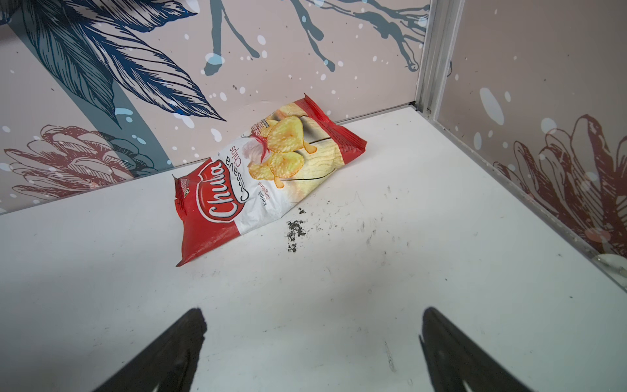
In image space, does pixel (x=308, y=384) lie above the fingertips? Nope
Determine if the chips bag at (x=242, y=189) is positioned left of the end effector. Yep
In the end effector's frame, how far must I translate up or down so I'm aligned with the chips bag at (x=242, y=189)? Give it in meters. 0.06m down
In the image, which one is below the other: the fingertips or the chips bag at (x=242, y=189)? The fingertips
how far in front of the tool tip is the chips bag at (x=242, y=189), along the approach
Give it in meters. Approx. 0.23m
